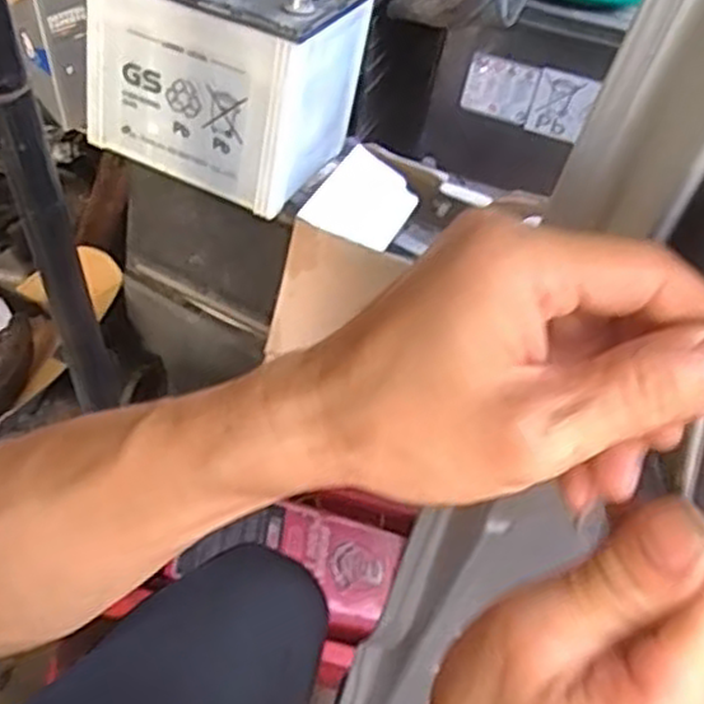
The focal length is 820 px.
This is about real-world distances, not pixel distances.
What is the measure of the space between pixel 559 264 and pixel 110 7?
0.601 metres

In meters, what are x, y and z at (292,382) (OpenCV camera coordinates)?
(-0.020, 0.007, 0.262)

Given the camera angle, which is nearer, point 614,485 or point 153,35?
point 614,485

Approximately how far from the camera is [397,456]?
24.0 centimetres

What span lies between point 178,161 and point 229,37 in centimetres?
15.4

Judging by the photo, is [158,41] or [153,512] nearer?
[153,512]

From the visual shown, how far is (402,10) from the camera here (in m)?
0.779

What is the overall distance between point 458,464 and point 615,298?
6.1 centimetres

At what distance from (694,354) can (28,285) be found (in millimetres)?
1010

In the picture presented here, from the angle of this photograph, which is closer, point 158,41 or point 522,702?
point 522,702

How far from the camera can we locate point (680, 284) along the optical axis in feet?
0.751

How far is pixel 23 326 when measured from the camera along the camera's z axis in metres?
1.089

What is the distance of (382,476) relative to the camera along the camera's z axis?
0.246 meters

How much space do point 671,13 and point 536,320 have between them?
0.103 meters

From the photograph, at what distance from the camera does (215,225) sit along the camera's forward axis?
867mm

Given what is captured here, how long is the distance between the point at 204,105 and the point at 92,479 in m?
0.498

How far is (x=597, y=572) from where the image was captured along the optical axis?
0.257 meters

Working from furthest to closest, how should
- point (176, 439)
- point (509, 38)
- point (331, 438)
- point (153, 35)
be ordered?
point (509, 38) > point (153, 35) > point (176, 439) > point (331, 438)

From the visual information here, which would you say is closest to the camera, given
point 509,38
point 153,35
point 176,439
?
point 176,439

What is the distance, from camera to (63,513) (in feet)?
0.988

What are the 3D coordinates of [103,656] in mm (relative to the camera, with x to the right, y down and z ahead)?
(-184, 213, 633)

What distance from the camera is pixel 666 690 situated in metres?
0.237

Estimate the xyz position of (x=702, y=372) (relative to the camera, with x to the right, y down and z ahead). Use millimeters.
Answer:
(89, 3, 225)
